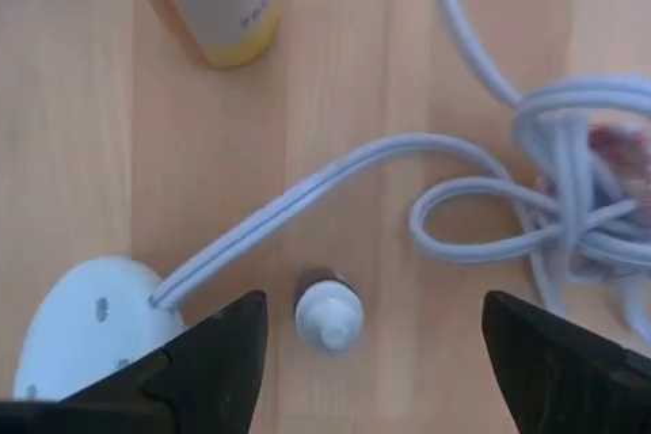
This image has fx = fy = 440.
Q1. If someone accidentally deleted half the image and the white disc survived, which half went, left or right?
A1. Right

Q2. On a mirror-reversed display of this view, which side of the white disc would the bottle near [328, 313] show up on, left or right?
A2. Left

